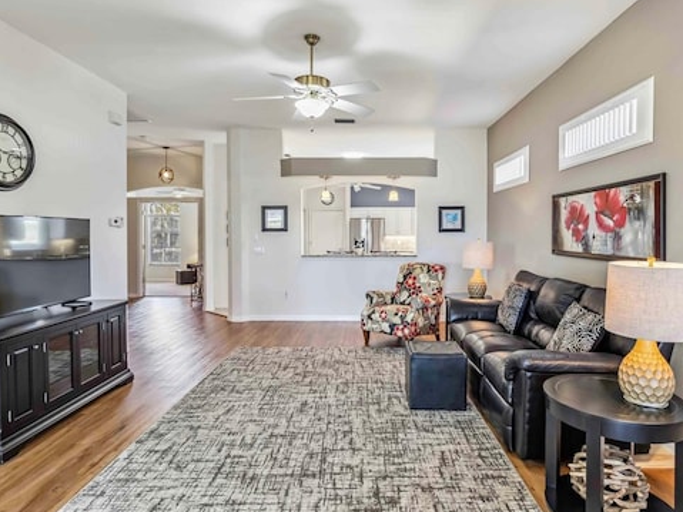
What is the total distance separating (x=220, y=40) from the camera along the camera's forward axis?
11.8 ft

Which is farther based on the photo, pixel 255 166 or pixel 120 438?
pixel 255 166

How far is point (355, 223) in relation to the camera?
11.1 meters

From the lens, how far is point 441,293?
569cm

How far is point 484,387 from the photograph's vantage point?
3.27 meters

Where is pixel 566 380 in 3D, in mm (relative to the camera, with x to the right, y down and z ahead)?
(1182, 648, 2296)

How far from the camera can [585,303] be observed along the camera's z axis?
10.3ft

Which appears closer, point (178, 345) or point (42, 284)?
point (42, 284)

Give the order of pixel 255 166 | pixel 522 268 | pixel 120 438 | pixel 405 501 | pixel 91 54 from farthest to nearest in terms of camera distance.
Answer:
pixel 255 166, pixel 522 268, pixel 91 54, pixel 120 438, pixel 405 501

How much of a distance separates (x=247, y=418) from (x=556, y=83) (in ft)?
13.3

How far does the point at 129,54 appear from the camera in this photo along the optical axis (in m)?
3.93

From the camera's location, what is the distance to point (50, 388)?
128 inches

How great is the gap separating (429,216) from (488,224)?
888 mm

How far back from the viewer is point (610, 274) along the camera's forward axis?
6.59ft

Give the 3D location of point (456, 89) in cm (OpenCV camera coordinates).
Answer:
(125, -179, 471)

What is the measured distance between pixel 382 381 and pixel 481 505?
1904mm

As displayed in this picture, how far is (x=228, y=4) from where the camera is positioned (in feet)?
9.99

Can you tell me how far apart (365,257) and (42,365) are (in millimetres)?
4620

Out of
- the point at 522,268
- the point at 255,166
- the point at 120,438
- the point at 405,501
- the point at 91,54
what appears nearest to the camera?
the point at 405,501

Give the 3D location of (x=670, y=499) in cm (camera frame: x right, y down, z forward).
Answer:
(170, 125, 224)

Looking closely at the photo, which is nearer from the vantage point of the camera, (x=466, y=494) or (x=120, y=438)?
(x=466, y=494)

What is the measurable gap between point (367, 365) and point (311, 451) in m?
1.83

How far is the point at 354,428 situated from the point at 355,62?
308 cm
